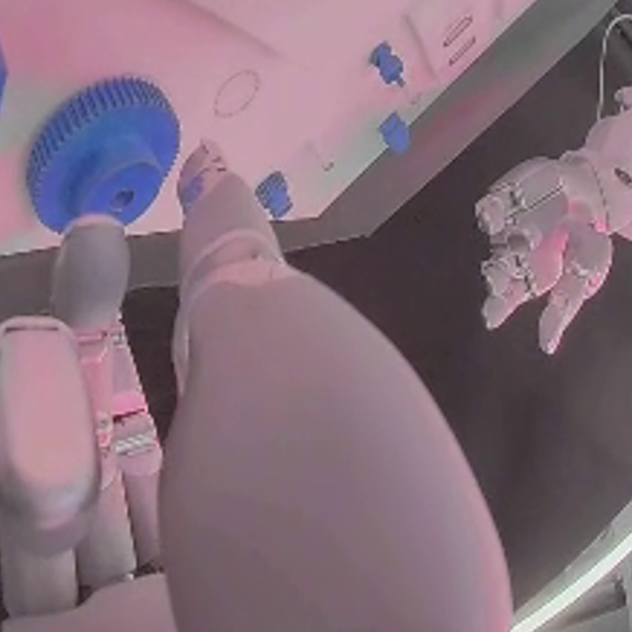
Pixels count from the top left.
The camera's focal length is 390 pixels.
Comparing how far the spot at <421, 33> and the blue gear at <114, 152> are from the camera, the nearer is the blue gear at <114, 152>.
The estimated depth of the spot at <146, 4> from the camera is 10 centimetres.
The distance between the lens and the spot at <294, 82> is 19 centimetres.
In this image, the depth of the spot at <401, 18> is roughly 20 centimetres.
The spot at <108, 4> appears at a camera distance of 9 centimetres.
